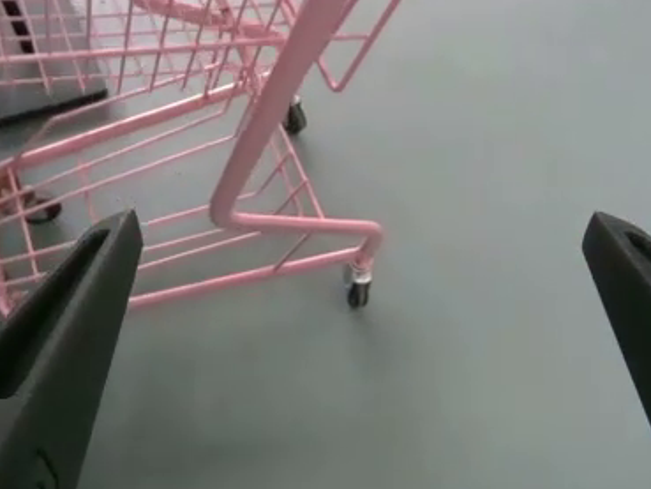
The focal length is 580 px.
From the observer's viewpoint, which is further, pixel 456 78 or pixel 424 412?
pixel 456 78

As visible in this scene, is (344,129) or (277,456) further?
(344,129)

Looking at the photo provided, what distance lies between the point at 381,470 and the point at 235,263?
424 millimetres

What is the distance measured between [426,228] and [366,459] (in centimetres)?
45.0

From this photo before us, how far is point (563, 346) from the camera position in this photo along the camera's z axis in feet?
3.618

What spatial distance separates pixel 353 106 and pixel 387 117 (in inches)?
2.91

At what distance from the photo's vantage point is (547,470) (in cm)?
99.9

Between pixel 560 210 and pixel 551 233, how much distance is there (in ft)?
0.202

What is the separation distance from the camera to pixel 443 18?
136.6 centimetres

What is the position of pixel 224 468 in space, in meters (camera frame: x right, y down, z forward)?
(-0.158, 0.353, 0.911)

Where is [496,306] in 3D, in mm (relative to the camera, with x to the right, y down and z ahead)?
(325, 119, 1112)

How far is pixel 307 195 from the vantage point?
3.621ft

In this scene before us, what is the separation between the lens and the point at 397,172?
118.8 centimetres

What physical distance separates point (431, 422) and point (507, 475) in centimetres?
15.2

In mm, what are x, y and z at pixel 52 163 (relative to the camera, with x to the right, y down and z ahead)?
(-488, -144, 1038)

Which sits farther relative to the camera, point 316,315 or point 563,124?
point 563,124

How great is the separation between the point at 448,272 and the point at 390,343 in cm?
18.8

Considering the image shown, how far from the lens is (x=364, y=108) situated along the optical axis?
4.034ft

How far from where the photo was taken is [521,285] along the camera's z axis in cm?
114.0

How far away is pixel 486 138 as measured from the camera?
1.261 m

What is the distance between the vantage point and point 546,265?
1.167 metres
